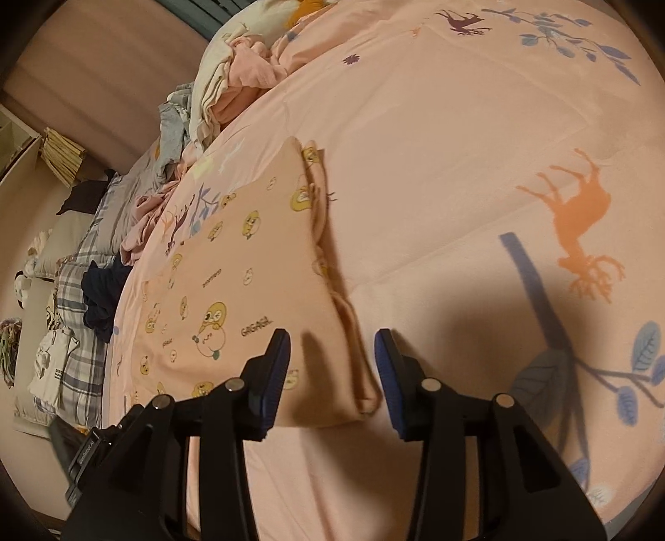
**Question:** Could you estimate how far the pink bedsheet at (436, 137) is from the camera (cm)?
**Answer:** 14.8 cm

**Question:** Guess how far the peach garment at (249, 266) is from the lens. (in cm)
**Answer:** 18.5 cm

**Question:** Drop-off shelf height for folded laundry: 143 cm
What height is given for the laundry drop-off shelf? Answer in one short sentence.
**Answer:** The drop-off shelf height is 143 cm.

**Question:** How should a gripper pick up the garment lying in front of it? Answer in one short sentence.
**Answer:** Pinch a raised fold of the fabric gently and lift slowly, without catching the sheet underneath.

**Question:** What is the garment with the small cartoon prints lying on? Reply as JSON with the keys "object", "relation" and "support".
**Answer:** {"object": "garment with cartoon prints", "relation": "on", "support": "bedsheet"}

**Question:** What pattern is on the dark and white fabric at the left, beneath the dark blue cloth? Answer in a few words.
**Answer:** A plaid check pattern

